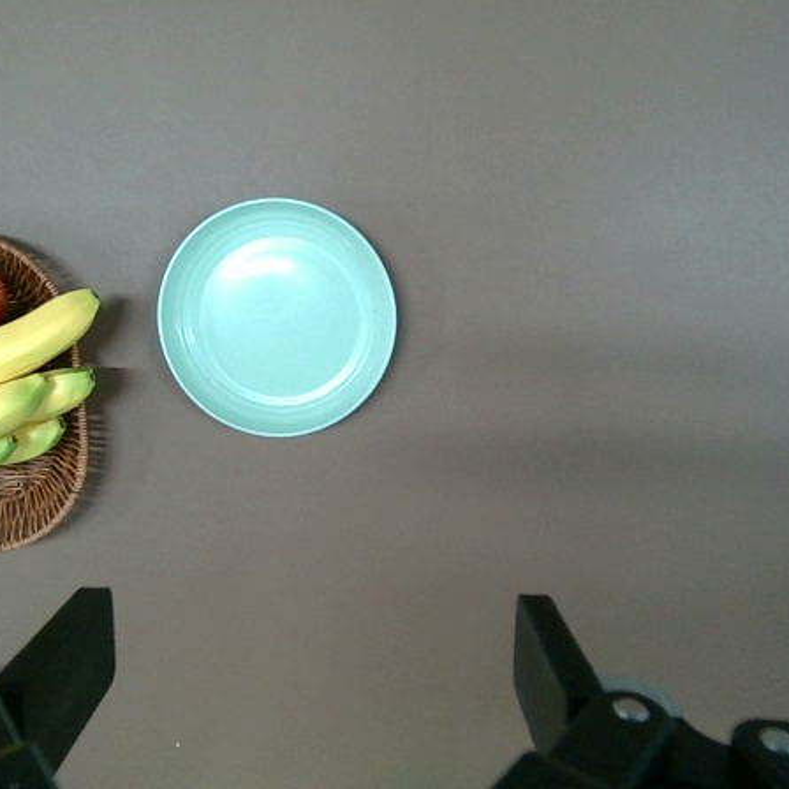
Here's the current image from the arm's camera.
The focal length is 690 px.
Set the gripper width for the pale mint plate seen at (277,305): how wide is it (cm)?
approx. 19.7 centimetres
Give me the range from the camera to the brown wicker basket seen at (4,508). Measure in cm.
approx. 60.8 centimetres
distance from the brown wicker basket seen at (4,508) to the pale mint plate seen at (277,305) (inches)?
approx. 12.1 inches
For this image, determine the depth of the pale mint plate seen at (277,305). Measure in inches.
approx. 23.0 inches
